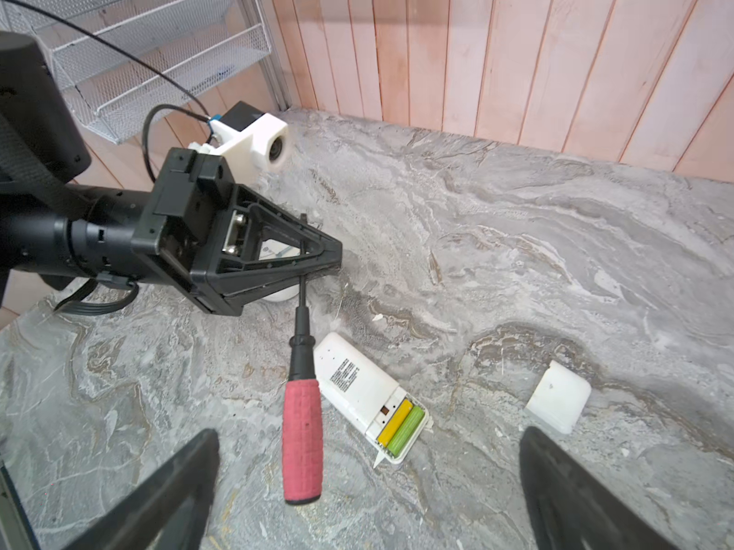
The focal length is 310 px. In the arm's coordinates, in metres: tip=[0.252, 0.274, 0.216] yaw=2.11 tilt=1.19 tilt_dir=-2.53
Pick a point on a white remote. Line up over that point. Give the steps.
White remote: at (353, 381)
Spot straight below the gripper: (410, 513)
Error right in the picture ≈ -0.045 m
Error up in the picture ≈ 0.097 m
Picture right, in the arm's axes = (cos(yaw), sin(yaw)) = (cos(2.11), sin(2.11)) = (-0.513, 0.858)
Picture up, in the arm's axes = (-sin(yaw), cos(yaw)) = (-0.858, -0.513)
Move = error right * picture right + error up * picture up = -0.045 * (-0.513, 0.858) + 0.097 * (-0.858, -0.513) = (-0.060, -0.088) m
New position = tip + move = (0.252, 0.274) + (-0.060, -0.088) = (0.192, 0.186) m
Distance to move = sqrt((-0.060)^2 + (-0.088)^2) = 0.107 m
Lined up already (within 0.02 m)? 0.107 >= 0.02, so no
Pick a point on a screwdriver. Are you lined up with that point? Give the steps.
Screwdriver: at (301, 418)
Spot straight below the gripper: (410, 513)
Error right in the picture ≈ -0.043 m
Error up in the picture ≈ 0.027 m
Picture right, in the arm's axes = (cos(yaw), sin(yaw)) = (cos(2.11), sin(2.11)) = (-0.513, 0.858)
Picture up, in the arm's axes = (-sin(yaw), cos(yaw)) = (-0.858, -0.513)
Move = error right * picture right + error up * picture up = -0.043 * (-0.513, 0.858) + 0.027 * (-0.858, -0.513) = (-0.001, -0.051) m
New position = tip + move = (0.252, 0.274) + (-0.001, -0.051) = (0.251, 0.223) m
Distance to move = sqrt((-0.001)^2 + (-0.051)^2) = 0.051 m
Lined up (within 0.02 m)? 0.051 >= 0.02, so no
